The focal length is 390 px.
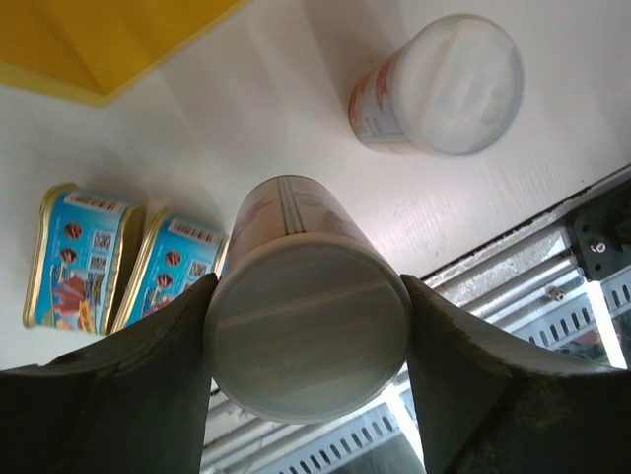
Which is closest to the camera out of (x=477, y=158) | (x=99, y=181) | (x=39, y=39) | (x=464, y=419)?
(x=464, y=419)

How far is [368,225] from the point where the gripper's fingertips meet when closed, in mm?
176

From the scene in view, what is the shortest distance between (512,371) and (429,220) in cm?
26.7

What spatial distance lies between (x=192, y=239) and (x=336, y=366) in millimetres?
167

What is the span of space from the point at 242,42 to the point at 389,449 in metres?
0.376

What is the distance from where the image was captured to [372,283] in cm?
11.3

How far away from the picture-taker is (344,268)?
11.1 cm

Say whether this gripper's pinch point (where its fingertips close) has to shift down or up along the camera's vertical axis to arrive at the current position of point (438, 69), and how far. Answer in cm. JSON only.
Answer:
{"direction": "up", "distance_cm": 9.7}

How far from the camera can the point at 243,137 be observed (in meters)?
0.290

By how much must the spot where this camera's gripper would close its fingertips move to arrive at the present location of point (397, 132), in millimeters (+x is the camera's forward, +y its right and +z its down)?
(47, 43, -72)

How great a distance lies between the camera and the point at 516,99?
18.8 cm

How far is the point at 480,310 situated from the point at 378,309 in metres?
0.268

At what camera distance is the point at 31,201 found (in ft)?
0.924

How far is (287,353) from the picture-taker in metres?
0.116

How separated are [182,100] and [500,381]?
0.278m

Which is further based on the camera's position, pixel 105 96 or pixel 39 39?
pixel 105 96

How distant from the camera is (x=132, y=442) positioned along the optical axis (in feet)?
0.241

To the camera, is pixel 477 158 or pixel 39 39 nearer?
pixel 39 39

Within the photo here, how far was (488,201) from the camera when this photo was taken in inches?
12.78

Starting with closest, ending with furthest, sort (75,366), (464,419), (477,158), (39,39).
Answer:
1. (75,366)
2. (464,419)
3. (39,39)
4. (477,158)

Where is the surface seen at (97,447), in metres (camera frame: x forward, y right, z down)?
(0.064, -0.037, 0.035)

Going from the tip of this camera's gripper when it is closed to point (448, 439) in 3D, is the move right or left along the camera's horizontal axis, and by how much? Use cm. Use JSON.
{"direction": "right", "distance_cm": 3.6}

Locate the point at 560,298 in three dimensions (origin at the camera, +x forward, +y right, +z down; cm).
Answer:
(35.1, 22.4, 5.6)

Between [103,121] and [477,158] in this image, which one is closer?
[103,121]

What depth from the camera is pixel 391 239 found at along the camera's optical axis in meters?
0.322

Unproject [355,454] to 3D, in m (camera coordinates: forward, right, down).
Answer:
(0.362, 0.035, 0.206)

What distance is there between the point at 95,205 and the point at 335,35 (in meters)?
0.206
